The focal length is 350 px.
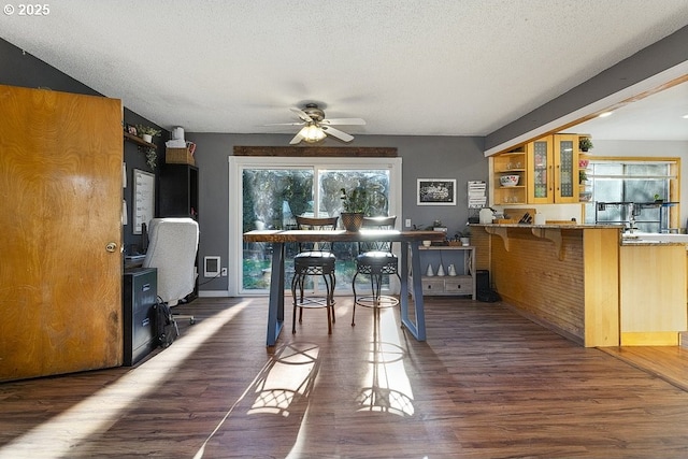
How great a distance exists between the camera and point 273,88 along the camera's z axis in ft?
10.9

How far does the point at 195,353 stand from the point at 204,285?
229 cm

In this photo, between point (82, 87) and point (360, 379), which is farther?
point (82, 87)

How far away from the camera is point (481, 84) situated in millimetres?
3225

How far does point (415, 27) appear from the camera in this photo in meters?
2.28

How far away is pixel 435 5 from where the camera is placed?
2.05 meters

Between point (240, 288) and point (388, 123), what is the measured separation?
307 cm

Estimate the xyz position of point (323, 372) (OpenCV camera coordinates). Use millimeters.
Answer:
(-146, 996, 2438)

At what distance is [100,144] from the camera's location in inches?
95.6

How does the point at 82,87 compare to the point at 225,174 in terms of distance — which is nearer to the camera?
the point at 82,87

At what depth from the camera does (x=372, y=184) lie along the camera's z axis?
516cm

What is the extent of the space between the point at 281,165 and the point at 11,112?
3.04m

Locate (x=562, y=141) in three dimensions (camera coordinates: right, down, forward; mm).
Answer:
(2999, -1209, 4797)

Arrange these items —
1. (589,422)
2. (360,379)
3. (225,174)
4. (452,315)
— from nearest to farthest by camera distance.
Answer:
(589,422)
(360,379)
(452,315)
(225,174)

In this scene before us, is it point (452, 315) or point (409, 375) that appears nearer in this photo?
point (409, 375)

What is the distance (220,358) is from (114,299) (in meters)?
0.87

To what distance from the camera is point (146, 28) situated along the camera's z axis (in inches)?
90.6

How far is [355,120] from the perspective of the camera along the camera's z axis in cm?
345

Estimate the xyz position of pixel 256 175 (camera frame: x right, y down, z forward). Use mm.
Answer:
(-1274, -781, 5086)

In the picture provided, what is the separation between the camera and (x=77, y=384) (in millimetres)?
2271

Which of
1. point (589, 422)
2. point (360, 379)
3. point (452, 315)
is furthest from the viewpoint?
point (452, 315)

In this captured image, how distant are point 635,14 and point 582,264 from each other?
1.84 metres

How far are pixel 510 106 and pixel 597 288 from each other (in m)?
2.09
